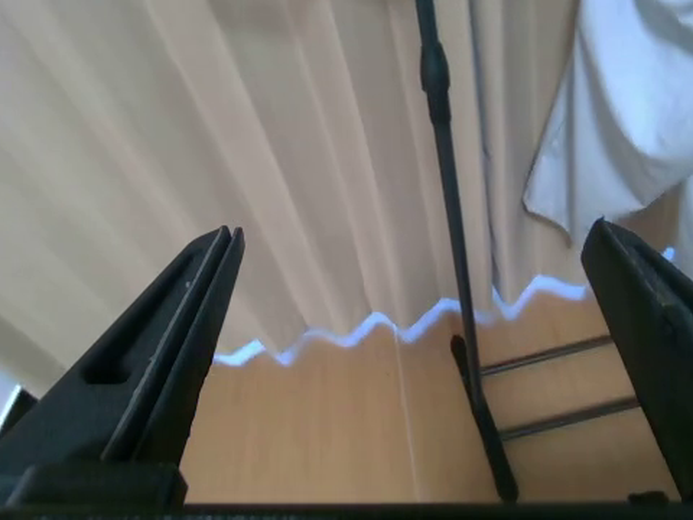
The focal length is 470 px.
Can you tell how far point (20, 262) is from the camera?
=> 107.0 centimeters
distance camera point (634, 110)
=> 65.0 centimeters
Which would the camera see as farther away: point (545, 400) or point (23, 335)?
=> Point (23, 335)
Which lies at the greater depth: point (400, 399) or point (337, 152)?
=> Point (400, 399)
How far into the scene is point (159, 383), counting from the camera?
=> 11.3 centimeters
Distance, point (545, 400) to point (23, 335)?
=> 131.1 centimeters
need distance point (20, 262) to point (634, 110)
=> 120.9 centimeters
